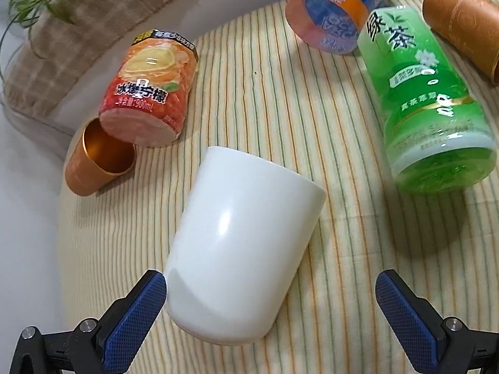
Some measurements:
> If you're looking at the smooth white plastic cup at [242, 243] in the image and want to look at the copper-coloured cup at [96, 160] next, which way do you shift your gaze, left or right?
Left
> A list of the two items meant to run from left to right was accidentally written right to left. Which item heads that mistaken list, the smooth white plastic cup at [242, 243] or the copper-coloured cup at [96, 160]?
The smooth white plastic cup
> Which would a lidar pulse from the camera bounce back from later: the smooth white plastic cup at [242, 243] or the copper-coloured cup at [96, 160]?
The copper-coloured cup
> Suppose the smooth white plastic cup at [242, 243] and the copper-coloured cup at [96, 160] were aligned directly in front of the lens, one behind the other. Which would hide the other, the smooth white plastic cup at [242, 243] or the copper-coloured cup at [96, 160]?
The smooth white plastic cup
